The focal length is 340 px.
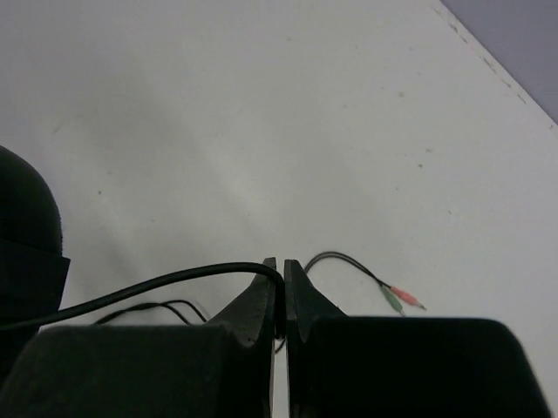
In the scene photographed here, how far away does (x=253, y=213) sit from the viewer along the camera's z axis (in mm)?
421

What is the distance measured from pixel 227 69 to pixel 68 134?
0.226m

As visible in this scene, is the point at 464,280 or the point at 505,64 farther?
the point at 505,64

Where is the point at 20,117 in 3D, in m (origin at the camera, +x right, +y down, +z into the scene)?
(-0.343, -0.123, 0.442)

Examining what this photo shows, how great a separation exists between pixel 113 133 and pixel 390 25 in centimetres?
42.3

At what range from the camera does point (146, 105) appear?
1.489ft

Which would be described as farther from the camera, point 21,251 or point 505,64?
point 505,64

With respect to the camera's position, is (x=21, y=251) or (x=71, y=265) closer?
(x=21, y=251)

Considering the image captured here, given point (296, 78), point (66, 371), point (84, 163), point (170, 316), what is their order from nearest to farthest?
point (66, 371), point (170, 316), point (84, 163), point (296, 78)

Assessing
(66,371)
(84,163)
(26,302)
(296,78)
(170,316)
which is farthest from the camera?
(296,78)

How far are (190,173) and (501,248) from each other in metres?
0.400

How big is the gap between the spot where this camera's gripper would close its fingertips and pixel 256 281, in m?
0.035

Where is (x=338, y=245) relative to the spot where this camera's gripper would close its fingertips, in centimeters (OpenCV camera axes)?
(6.9, 1.7, 26.7)

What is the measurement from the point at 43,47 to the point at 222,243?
1.239ft

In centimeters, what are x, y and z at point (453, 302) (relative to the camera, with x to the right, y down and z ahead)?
(20.2, 10.8, 40.3)

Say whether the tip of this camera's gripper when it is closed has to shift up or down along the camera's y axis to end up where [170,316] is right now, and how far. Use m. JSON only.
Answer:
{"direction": "down", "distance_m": 0.095}

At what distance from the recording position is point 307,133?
453 mm

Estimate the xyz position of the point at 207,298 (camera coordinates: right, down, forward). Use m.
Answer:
(-0.087, 0.099, 0.392)

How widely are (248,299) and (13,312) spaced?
7.7cm

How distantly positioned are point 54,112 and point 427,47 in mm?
527

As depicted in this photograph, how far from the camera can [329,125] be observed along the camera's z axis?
0.457 metres

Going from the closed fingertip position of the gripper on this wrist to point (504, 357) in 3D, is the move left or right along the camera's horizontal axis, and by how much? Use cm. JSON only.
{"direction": "right", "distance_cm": 2.3}

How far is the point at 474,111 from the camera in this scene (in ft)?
1.552

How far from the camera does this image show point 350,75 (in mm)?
480

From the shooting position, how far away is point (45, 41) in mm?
473

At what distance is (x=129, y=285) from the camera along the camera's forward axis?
39.2cm

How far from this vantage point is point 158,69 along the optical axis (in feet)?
1.540
